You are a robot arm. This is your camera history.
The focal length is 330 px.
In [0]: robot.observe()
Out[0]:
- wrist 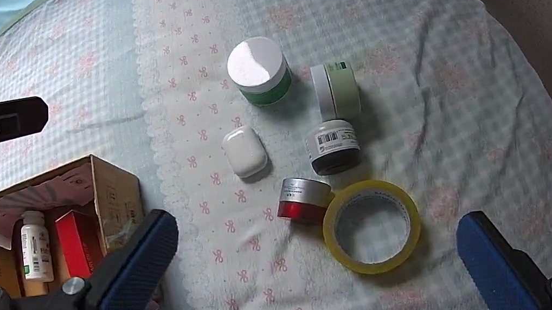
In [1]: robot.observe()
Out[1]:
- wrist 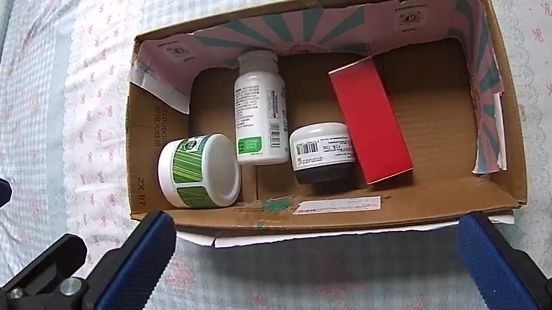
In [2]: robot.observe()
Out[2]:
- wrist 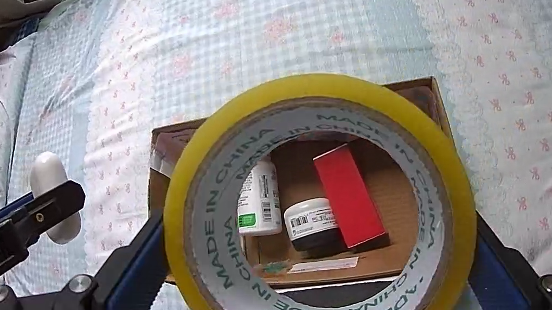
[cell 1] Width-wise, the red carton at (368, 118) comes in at 4.1 centimetres.
